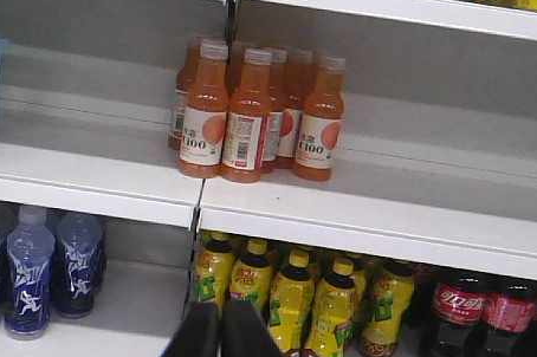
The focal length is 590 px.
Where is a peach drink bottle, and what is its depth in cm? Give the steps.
Position in the image: (247, 116)
Edges: (239, 180), (258, 49)
Span in the image = √((258 − 239)² + (180 − 49)²) = 132 px
Physical span ≈ 19.5 cm
Depth = focal length × physical span ÷ span in the image = 590 × 19.5 ÷ 132 = 87.2 cm
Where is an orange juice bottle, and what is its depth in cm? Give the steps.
Position in the image: (323, 104)
Edges: (309, 179), (334, 56)
Span in the image = √((334 − 309)² + (179 − 56)²) = 126 px
Physical span ≈ 19.7 cm
Depth = focal length × physical span ÷ span in the image = 590 × 19.7 ÷ 126 = 92.2 cm
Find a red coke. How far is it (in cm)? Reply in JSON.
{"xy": [463, 290], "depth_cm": 96.0}
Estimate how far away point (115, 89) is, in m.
1.087
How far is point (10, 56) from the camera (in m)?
1.075
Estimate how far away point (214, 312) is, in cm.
11.2
